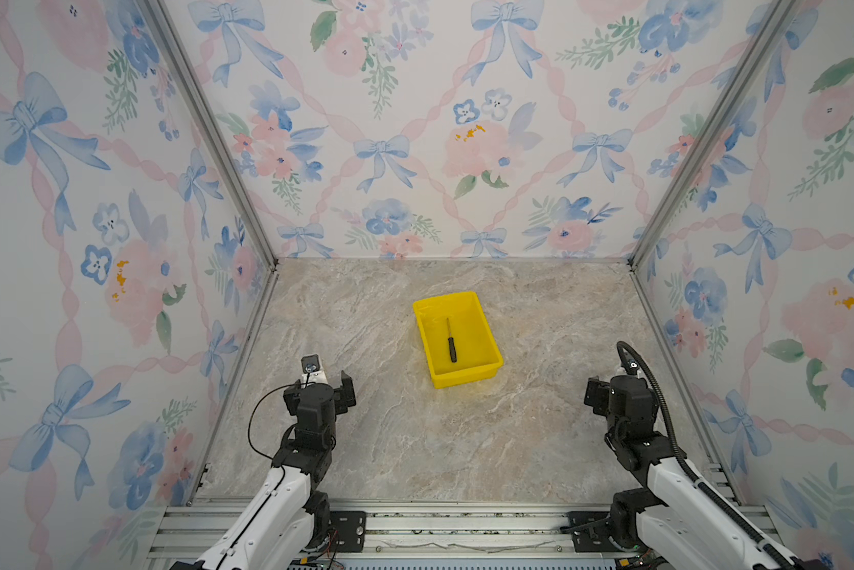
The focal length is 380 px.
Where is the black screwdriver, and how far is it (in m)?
(451, 339), 1.029 m
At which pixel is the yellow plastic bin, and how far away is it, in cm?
(479, 356), 98.8 cm
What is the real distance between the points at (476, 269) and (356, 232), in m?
0.39
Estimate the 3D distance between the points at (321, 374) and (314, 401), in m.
0.11
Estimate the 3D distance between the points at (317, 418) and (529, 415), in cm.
51.1
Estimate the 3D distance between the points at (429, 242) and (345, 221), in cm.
26.7
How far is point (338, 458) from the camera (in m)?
0.85
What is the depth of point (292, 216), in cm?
113.3
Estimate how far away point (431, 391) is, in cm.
94.7
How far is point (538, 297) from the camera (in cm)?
113.3
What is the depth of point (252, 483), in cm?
81.6
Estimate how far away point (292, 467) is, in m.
0.60
